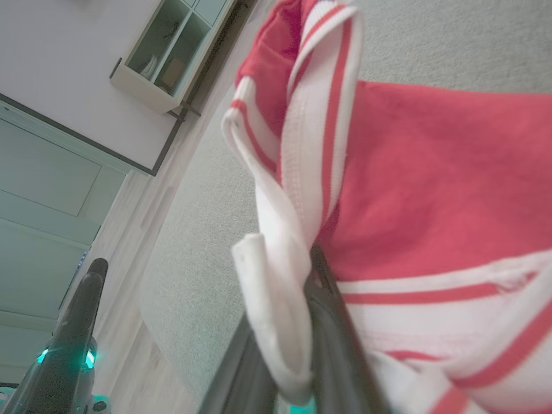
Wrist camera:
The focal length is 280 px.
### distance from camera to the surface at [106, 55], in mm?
Its depth is about 1889 millimetres.

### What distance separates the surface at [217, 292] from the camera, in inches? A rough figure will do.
12 inches from the camera.

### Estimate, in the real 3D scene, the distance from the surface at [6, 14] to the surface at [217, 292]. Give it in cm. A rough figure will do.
It's about 224 centimetres.

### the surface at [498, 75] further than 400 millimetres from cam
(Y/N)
N.

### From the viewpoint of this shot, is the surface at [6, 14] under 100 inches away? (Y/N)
Y.

